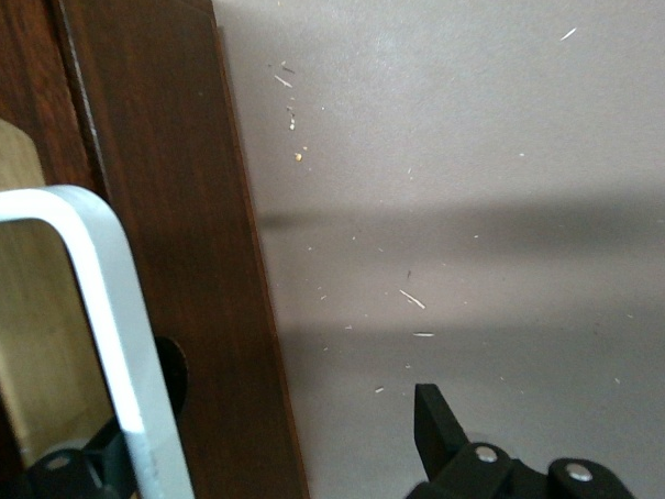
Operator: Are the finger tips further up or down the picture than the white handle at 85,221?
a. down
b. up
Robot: a
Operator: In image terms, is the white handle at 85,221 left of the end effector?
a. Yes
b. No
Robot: a
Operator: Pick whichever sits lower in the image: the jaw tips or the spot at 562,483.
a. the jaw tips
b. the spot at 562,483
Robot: b
